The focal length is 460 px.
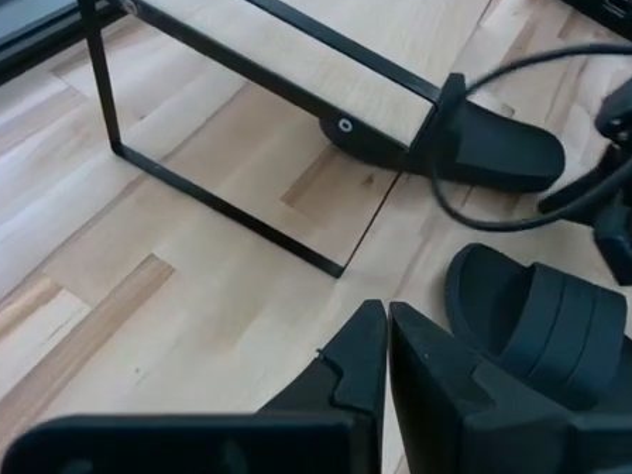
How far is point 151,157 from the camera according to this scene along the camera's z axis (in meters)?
0.349

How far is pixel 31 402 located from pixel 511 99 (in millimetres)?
457

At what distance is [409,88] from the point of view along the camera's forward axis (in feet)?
0.806

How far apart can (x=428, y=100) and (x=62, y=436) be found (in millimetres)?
241

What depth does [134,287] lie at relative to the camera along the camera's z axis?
30.7cm

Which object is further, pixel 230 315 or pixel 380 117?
pixel 230 315

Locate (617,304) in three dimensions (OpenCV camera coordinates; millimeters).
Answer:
(219, 49, 316)

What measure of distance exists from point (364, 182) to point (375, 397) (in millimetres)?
318

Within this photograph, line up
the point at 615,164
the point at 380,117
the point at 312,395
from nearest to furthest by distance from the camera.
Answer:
the point at 312,395, the point at 380,117, the point at 615,164

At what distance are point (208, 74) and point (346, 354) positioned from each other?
366 millimetres

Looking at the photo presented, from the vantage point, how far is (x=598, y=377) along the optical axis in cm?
29.6

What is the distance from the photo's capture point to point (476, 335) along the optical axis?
32.5 cm

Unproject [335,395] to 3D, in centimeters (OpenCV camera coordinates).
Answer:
(0.3, 2.1, 6.1)

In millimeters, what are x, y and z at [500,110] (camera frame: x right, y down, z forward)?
(178, -122, 430)

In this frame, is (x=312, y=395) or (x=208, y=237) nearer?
(x=312, y=395)

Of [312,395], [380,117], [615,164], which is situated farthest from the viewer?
[615,164]

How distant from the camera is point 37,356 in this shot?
0.282 metres

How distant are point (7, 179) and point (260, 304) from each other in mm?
193

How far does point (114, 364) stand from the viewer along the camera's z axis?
0.938 feet

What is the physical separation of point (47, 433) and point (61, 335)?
291mm

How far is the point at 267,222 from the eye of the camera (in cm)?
34.2

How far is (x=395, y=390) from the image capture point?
0.091 meters

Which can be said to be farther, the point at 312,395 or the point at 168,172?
the point at 168,172
